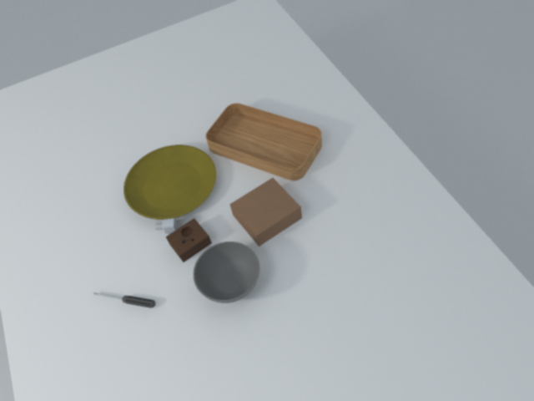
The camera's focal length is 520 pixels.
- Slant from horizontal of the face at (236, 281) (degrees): 0°
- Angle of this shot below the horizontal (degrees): 53°
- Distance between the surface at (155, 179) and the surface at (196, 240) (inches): 9.0 inches
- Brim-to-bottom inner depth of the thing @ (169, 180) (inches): 0.8 inches
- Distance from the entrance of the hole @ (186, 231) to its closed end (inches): 0.3 inches
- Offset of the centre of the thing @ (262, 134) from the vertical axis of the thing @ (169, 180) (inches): 9.3 inches
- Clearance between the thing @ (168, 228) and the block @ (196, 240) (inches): 0.4 inches
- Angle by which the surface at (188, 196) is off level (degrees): 2°
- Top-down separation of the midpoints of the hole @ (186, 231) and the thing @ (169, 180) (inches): 6.3 inches
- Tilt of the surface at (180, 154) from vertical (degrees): 67°
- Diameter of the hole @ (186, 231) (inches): 1.0 inches
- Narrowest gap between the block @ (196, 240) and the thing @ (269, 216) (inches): 2.9 inches
